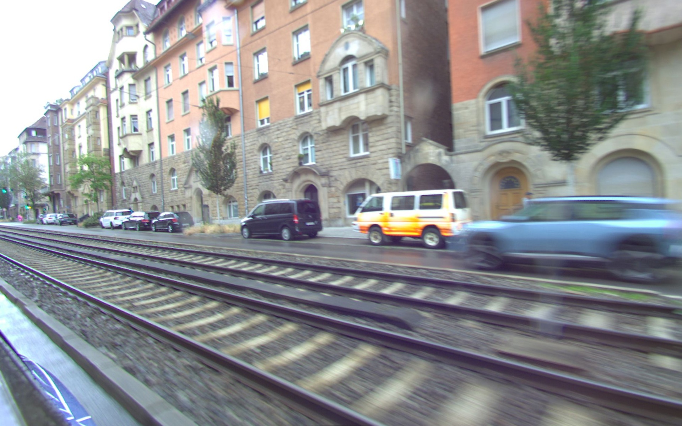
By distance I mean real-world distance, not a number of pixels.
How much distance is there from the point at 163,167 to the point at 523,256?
115 feet

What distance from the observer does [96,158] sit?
37954 millimetres

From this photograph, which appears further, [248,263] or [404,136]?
[404,136]

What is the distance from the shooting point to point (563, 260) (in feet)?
22.5

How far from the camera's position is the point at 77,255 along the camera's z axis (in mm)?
13617

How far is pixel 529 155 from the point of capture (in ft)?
46.1

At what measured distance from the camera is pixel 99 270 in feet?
32.1

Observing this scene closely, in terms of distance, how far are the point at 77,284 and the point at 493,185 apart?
15026mm

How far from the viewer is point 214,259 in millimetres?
11495

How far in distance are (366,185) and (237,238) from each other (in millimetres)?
7808

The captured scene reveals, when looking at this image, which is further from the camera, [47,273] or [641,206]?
[47,273]

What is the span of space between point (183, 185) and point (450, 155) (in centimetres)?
2448

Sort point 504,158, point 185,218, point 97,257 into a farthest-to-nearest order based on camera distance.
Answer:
point 185,218 → point 504,158 → point 97,257

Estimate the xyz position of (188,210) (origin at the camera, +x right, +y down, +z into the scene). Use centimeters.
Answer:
(-1318, -11, 3164)

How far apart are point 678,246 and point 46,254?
1962 centimetres

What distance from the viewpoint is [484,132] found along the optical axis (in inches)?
595

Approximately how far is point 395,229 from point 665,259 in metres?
7.59

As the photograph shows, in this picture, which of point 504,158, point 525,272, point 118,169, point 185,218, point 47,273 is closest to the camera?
point 525,272

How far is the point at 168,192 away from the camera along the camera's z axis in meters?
34.5

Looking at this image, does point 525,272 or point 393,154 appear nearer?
point 525,272

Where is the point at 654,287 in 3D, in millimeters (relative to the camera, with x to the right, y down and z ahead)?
(5266, 1215, 5848)

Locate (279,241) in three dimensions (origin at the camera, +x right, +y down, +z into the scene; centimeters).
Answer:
(-268, 135, 1674)

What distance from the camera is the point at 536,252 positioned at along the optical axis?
23.4 ft
